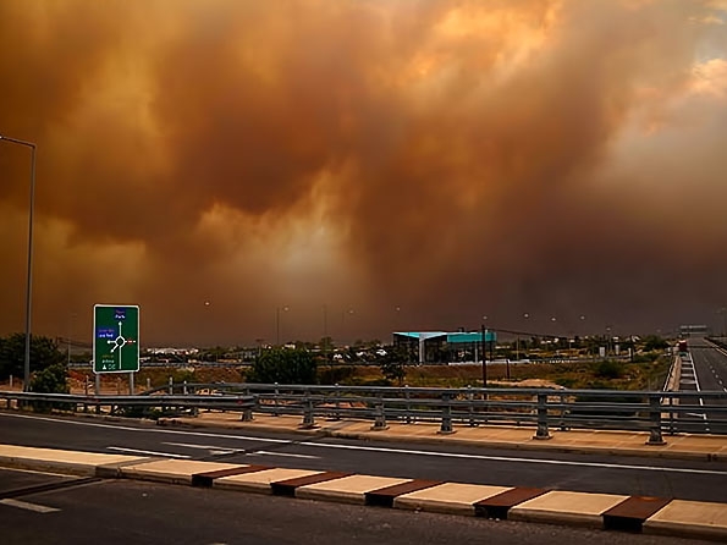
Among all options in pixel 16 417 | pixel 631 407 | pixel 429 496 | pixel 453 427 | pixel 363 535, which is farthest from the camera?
pixel 16 417

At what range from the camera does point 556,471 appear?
14.5 meters

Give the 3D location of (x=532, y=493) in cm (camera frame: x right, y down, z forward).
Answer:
(248, 324, 1183)

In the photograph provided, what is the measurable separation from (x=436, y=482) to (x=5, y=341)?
61.8 m

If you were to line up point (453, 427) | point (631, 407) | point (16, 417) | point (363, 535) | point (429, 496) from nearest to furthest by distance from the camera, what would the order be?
point (363, 535) < point (429, 496) < point (631, 407) < point (453, 427) < point (16, 417)

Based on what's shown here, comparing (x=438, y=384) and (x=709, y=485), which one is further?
(x=438, y=384)

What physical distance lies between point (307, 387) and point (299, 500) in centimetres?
1059

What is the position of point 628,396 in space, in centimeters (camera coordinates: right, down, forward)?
(579, 271, 1757)

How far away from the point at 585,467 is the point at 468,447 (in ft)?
12.5

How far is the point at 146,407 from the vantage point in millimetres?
30478

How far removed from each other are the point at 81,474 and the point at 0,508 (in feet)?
10.7

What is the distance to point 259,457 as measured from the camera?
16921mm

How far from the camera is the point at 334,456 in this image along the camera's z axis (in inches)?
671

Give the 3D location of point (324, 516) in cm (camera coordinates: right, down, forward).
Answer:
(-52, 322, 1065)

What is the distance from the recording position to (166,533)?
959 cm

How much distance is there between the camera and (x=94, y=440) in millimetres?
20688

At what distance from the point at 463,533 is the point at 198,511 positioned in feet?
12.3

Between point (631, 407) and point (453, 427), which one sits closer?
point (631, 407)

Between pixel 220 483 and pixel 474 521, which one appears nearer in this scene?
pixel 474 521

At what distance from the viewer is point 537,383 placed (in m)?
73.7

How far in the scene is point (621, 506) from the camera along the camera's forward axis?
414 inches

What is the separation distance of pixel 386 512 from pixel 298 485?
2.13 meters

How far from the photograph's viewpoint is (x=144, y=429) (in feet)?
78.5
